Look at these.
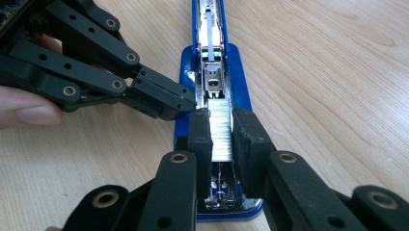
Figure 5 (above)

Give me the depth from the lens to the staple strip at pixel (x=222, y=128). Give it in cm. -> 9.9 cm
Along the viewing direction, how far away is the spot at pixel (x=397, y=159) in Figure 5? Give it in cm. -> 14.0 cm
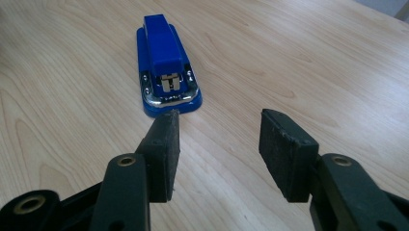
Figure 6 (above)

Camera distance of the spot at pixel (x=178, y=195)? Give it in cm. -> 16.1 cm
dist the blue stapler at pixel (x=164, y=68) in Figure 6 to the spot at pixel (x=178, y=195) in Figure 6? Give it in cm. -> 10.0 cm
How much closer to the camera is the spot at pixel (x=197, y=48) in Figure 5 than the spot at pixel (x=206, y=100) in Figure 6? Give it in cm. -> 6.4 cm
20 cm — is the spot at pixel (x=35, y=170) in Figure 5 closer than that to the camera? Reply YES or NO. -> YES
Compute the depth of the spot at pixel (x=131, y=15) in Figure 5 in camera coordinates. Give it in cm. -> 21.2 cm
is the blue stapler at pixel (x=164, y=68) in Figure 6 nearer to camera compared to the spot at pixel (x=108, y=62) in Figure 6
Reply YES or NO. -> YES
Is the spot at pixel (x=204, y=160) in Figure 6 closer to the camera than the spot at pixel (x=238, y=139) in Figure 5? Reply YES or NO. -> NO
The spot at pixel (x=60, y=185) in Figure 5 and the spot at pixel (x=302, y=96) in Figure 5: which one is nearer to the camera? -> the spot at pixel (x=60, y=185) in Figure 5
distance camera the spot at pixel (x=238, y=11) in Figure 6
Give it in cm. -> 30.4 cm
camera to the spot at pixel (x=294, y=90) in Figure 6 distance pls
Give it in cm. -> 22.4 cm
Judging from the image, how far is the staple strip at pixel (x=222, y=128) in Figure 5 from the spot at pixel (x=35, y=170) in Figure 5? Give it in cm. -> 13.9 cm
